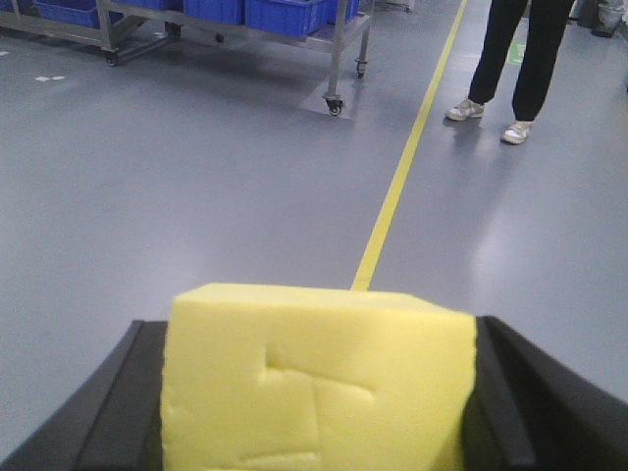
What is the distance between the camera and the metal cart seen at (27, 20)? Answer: Somewhere near 295.7 cm.
